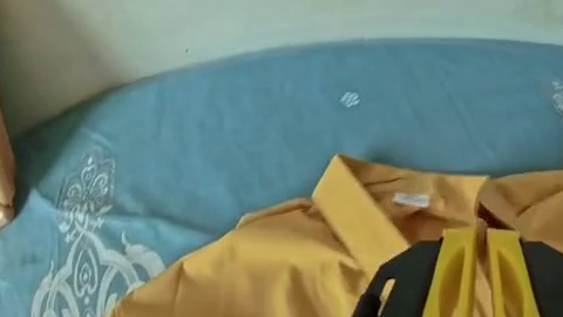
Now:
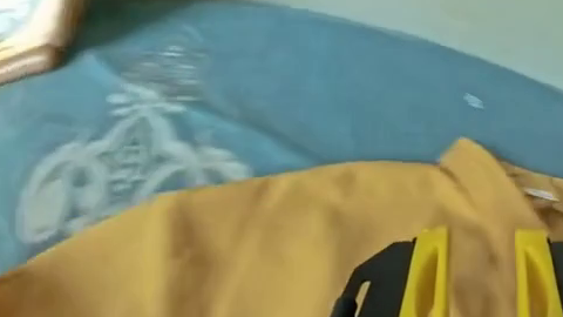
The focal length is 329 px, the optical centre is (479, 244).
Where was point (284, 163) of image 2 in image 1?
[183, 244]
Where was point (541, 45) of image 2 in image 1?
[429, 2]
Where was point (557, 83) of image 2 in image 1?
[466, 33]
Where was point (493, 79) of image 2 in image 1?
[378, 61]
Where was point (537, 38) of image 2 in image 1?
out of view
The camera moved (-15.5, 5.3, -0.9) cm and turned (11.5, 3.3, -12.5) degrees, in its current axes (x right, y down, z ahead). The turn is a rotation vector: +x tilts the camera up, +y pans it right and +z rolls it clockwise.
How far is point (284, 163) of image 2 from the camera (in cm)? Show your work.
Match in image 1: (183, 244)
Lens distortion: too large to triangulate
Depth by eye ≈ 26.1 cm
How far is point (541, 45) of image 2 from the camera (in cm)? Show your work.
Match in image 1: (429, 2)
Lens distortion: too large to triangulate
Depth by eye ≈ 56.9 cm
